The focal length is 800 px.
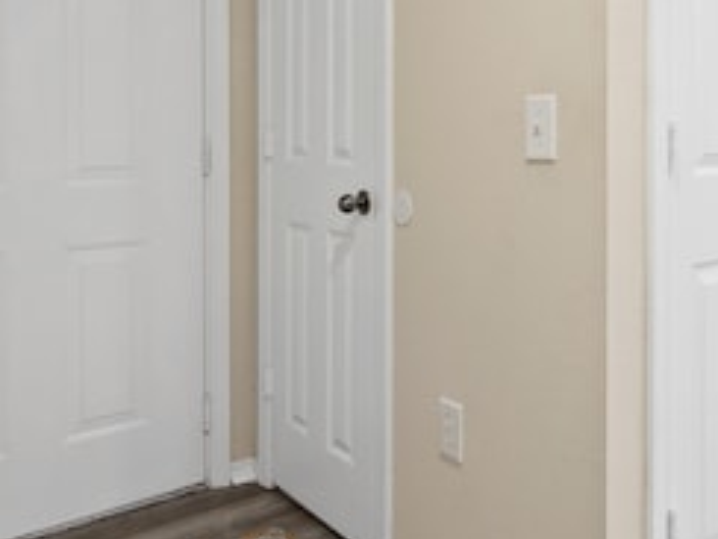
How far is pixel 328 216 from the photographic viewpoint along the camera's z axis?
226 cm

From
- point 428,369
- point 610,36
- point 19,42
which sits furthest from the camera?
point 19,42

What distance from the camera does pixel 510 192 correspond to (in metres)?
1.60

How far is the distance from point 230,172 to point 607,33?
154cm

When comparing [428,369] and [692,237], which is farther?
[428,369]

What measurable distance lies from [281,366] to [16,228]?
0.83 meters

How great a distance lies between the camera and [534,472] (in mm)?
1620

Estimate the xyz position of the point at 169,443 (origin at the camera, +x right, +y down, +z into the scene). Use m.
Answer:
(-0.53, 0.50, 2.68)

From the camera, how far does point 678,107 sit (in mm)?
1435

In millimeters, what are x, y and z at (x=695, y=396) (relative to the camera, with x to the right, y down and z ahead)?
(675, 252, 1549)

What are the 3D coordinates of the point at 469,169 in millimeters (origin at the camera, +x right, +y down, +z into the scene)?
(245, -220, 1708)

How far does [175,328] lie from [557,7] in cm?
164

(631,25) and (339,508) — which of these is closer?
(631,25)

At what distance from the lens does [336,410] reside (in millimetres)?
2321

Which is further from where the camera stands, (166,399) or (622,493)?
(166,399)

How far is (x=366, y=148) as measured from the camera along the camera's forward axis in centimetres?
205

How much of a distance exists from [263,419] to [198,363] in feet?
0.89

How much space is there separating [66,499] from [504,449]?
4.60 ft

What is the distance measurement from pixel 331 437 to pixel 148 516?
1.99 ft

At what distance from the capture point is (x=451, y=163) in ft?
5.77

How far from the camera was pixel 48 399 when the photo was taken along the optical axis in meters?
2.49

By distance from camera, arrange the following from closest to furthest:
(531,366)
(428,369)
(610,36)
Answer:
1. (610,36)
2. (531,366)
3. (428,369)

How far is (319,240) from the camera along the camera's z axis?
2.33 m
